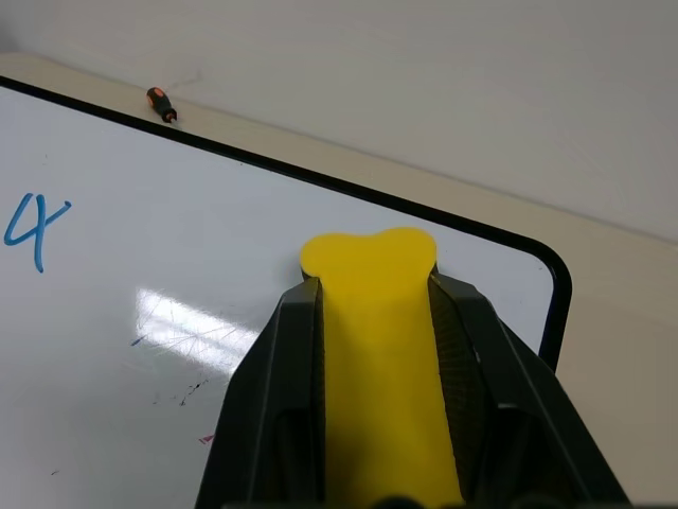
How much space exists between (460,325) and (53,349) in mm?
125

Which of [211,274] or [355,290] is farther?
[211,274]

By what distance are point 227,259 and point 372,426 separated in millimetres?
74

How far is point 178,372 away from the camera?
0.411 ft

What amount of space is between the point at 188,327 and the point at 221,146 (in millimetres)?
71

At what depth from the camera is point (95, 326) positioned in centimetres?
13.3

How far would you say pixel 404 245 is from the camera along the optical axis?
4.28 inches

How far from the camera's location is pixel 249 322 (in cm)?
13.0

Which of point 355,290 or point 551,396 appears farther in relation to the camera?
point 355,290

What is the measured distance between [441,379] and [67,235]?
0.136 m

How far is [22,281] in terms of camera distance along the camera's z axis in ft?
0.464

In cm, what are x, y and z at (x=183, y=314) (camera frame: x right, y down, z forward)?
(-4.7, 1.9, 13.2)

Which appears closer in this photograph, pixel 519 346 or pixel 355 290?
pixel 519 346

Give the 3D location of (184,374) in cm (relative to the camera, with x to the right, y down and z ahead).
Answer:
(-4.5, 3.6, 12.5)

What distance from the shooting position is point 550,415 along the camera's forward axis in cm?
6.2

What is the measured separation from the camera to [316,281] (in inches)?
3.99

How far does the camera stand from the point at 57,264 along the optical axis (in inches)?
5.65

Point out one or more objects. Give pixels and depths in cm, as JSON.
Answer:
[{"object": "yellow eraser", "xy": [380, 351], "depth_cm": 9.5}]
